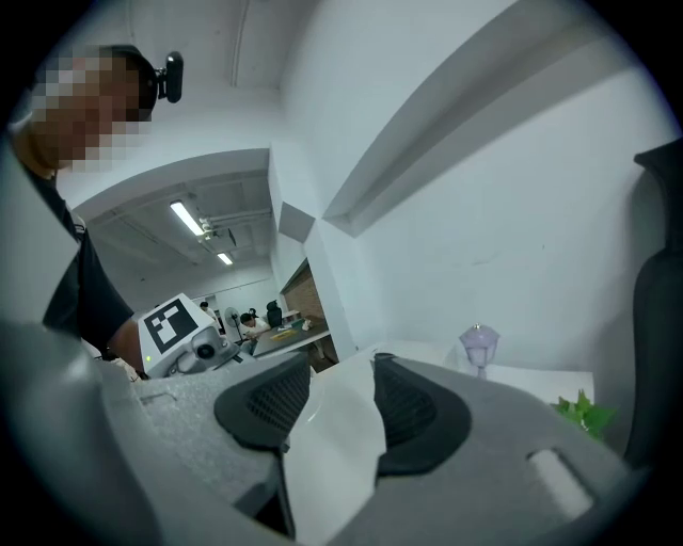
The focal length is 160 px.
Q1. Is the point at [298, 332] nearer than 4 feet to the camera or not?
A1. no

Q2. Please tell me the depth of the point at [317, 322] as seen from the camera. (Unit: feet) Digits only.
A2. 5.8

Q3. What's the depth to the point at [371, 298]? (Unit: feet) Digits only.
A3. 3.0

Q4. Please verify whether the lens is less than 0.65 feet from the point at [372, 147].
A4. no

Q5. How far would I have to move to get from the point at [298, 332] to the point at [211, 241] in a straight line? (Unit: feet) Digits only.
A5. 12.4

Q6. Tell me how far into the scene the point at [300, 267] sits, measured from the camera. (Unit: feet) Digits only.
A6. 6.5

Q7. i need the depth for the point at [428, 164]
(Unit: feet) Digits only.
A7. 1.5

